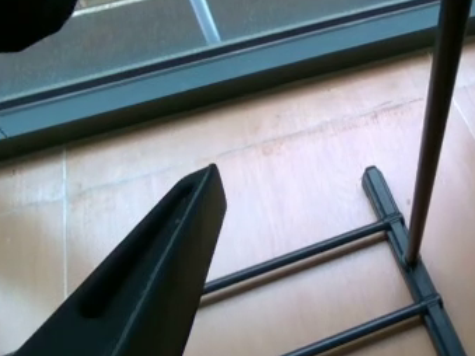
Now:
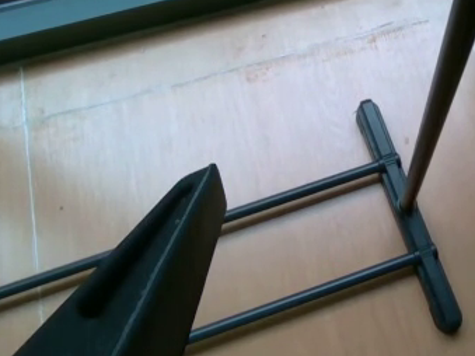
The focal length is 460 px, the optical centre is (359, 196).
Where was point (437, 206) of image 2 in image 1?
[440, 260]
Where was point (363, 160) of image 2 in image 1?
[369, 220]
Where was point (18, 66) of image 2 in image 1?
[62, 148]
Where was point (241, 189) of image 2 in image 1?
[258, 251]
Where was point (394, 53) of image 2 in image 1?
[394, 127]
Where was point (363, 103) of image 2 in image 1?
[368, 169]
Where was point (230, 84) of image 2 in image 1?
[248, 158]
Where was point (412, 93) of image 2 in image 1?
[411, 160]
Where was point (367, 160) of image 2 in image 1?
[373, 219]
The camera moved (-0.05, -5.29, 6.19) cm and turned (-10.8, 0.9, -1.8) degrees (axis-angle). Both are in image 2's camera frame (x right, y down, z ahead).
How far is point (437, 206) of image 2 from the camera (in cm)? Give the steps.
Match in image 1: (440, 260)
Lens distortion: small
Without the rotation = (440, 260) rotated by (10.8, -0.9, 1.8) degrees = (431, 175)
Shift in y = 175 - 206 = -31 px
Pixels from centre = 175 - 196 = -21 px
Depth = (focal length × move down - pixels from centre × move ahead) / shift = (460 × (-5.29) - (-21) × 6.19) / (-31) = (-2433.4 - (-129.99)) / (-31) = -2303.41 / (-31) = 74.3 cm
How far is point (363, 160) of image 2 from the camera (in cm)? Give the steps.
Match in image 1: (369, 220)
Lens distortion: small
Without the rotation = (369, 220) rotated by (10.8, -0.9, 1.8) degrees = (362, 133)
Shift in y = 133 - 160 = -27 px
Pixels from centre = 133 - 196 = -63 px
Depth = (focal length × move down - pixels from centre × move ahead) / shift = (460 × (-5.29) - (-63) × 6.19) / (-27) = (-2433.4 - (-389.97)) / (-27) = -2043.43 / (-27) = 75.7 cm
